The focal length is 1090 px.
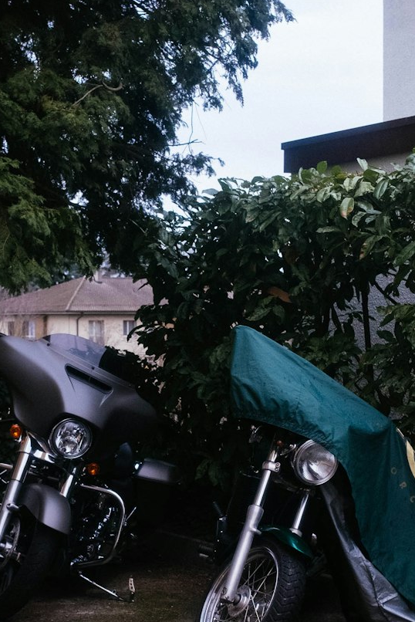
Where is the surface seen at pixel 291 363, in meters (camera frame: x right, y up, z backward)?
(0.39, -0.24, -5.07)

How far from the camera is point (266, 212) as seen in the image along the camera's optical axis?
645cm

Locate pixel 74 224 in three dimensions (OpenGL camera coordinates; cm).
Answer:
(-93, 61, -757)

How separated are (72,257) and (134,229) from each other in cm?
96

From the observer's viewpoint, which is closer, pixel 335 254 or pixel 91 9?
pixel 335 254

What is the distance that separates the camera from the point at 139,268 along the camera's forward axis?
802 centimetres

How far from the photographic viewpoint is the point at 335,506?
16.4 feet

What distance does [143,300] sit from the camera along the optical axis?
54046mm

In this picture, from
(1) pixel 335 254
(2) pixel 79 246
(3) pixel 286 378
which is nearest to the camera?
(3) pixel 286 378

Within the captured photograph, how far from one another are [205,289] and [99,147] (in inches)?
62.5

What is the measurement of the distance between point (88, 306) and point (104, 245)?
54.5 meters

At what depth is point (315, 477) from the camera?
487 centimetres

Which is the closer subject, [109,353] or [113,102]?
[109,353]

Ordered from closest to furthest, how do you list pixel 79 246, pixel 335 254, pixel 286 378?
pixel 286 378 < pixel 335 254 < pixel 79 246

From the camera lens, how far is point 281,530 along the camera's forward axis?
478 cm

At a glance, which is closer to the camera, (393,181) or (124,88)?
(393,181)

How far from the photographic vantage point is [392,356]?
5.72 m

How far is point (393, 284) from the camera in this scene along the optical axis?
5.90 m

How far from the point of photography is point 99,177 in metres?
8.63

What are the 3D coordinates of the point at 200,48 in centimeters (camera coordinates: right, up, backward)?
(-5, 206, -848)

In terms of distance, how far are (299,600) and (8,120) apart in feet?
13.6

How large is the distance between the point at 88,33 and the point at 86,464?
3394 millimetres

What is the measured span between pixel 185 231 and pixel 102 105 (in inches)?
45.3
